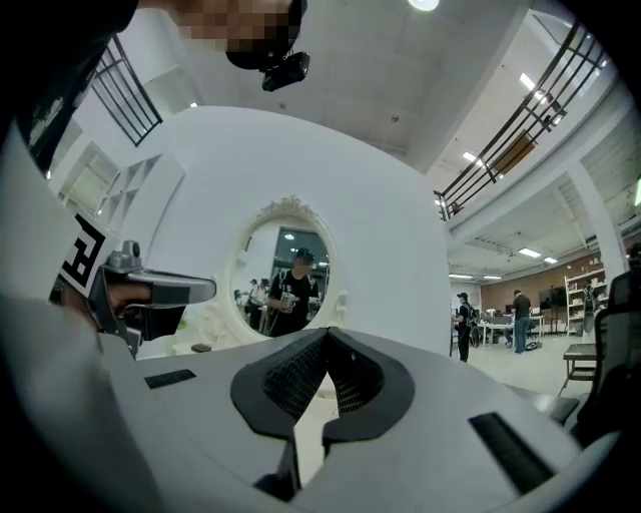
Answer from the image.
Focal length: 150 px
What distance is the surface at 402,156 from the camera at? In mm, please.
4077 millimetres.
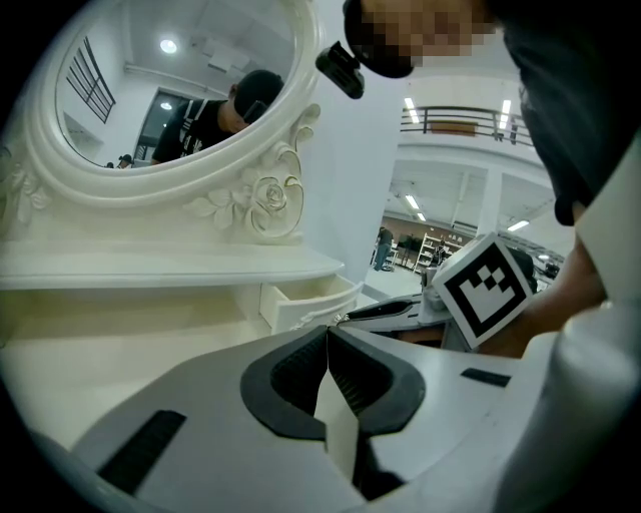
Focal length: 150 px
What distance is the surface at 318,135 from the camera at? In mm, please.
308 millimetres.
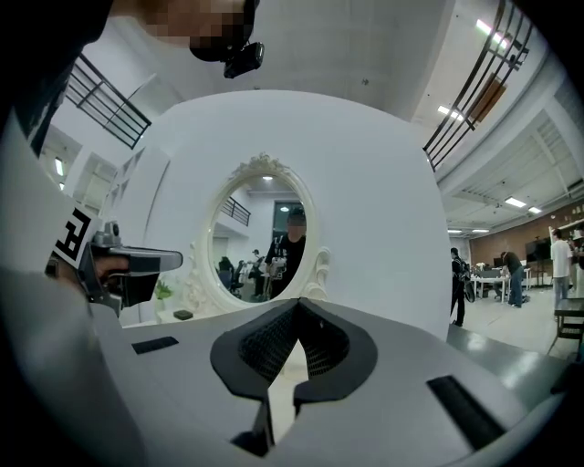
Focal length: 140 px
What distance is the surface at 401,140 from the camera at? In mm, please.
588 millimetres.
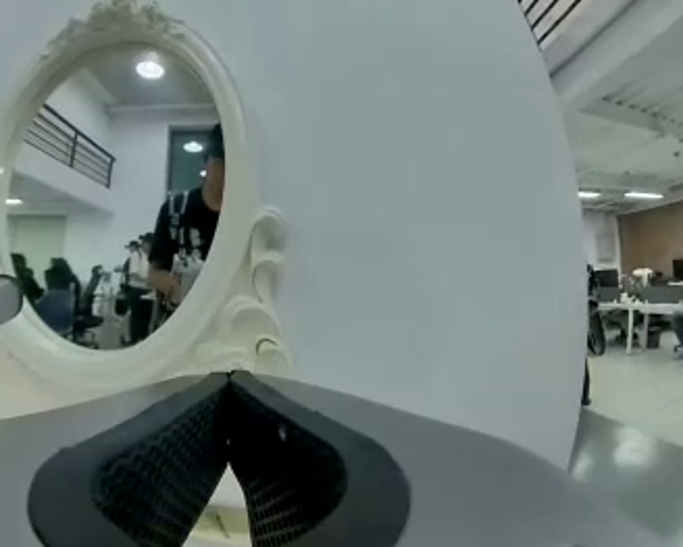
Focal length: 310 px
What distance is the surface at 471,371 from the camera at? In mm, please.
520 millimetres.
